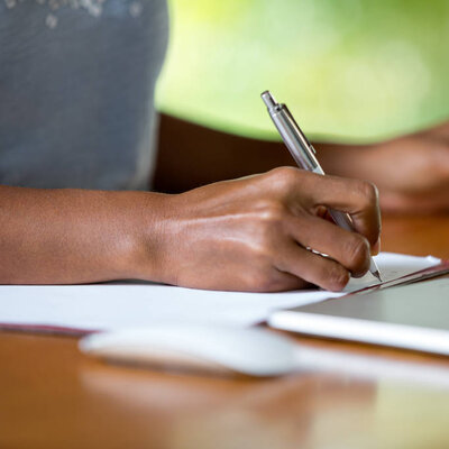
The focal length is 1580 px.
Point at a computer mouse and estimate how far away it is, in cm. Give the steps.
Pixel: (194, 348)
Edge pixels: (80, 341), (293, 355)
Apparent size = √((293 − 80)² + (355 − 341)²) = 213 px
Real size ≈ 9.1 cm
Distance from the camera = focal length × real size / apparent size = 1580 × 9.1 / 213 = 67.5 cm
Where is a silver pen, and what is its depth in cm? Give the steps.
Pixel: (304, 156)
Edge pixels: (264, 91), (381, 280)
Apparent size = √((381 − 264)² + (280 − 91)²) = 222 px
Real size ≈ 12.2 cm
Distance from the camera = focal length × real size / apparent size = 1580 × 12.2 / 222 = 86.8 cm
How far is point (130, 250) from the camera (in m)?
0.831
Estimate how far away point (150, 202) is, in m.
0.838
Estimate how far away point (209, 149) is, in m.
1.271
